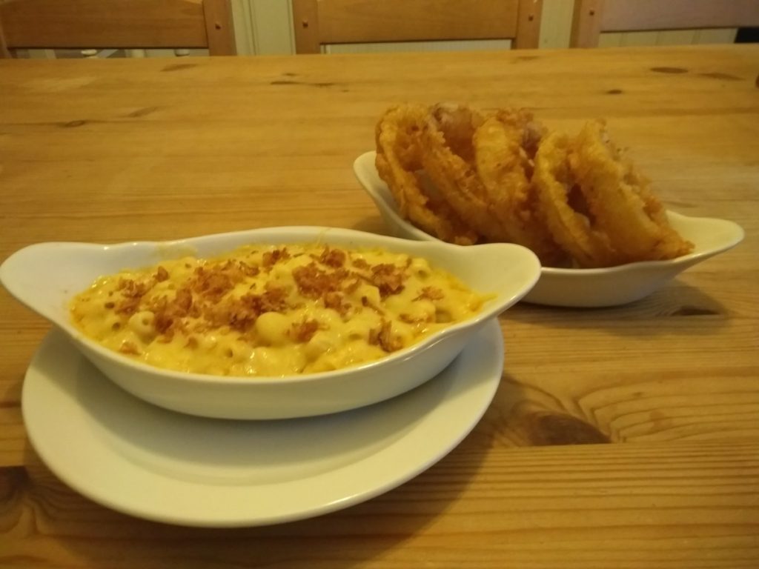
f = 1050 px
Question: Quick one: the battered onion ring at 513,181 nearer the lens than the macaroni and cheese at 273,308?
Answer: no

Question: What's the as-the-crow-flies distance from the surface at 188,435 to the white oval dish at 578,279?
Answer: roughly 0.234 m

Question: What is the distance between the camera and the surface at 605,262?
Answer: roughly 0.597 m

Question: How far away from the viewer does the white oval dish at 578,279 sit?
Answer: roughly 0.586 m

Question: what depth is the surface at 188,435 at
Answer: roughly 0.488 m

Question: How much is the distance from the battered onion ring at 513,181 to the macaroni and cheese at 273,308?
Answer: roughly 0.173 m

